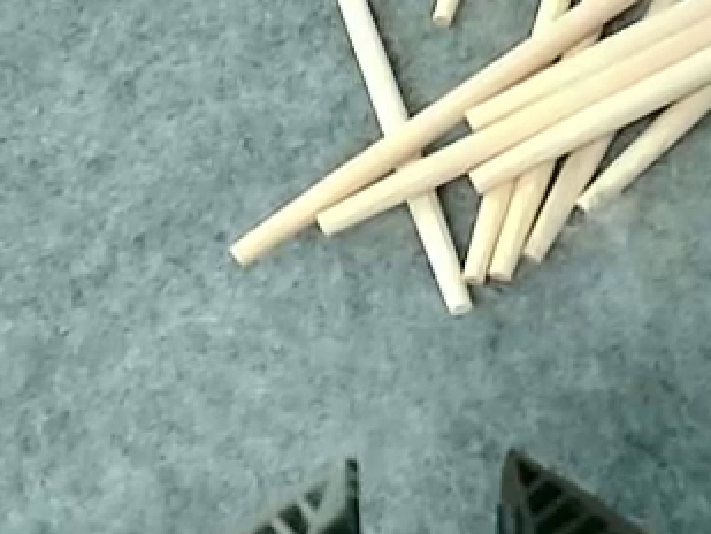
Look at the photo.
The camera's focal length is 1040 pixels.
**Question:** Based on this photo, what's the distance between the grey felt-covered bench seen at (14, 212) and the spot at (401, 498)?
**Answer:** 0.093 m

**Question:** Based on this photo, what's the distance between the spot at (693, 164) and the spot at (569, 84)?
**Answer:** 0.023 m

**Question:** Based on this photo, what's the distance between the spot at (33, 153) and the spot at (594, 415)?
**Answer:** 0.117 m

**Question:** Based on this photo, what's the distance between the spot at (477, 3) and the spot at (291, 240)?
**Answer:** 0.051 m

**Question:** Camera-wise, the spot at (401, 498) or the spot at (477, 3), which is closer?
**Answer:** the spot at (401, 498)

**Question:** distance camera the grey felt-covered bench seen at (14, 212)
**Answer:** 0.196 m

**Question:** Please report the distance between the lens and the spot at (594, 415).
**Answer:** 0.142 m

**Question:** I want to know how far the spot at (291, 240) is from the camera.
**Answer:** 0.171 m

